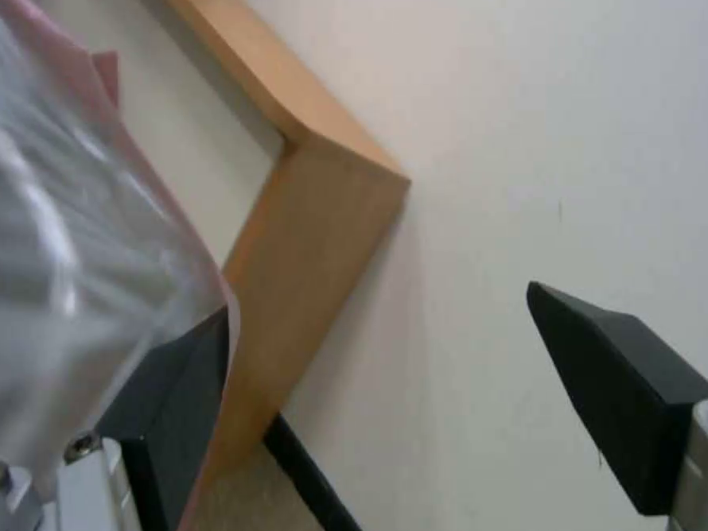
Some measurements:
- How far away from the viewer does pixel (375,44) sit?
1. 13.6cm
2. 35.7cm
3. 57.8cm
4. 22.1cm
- 3.
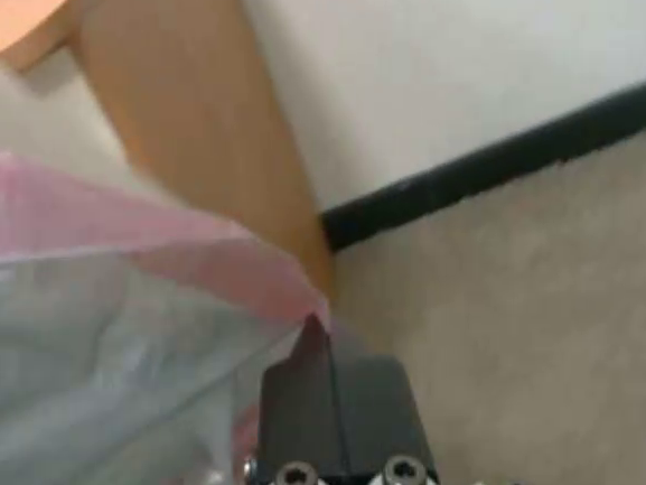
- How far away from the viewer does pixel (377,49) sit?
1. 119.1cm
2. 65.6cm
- 2.
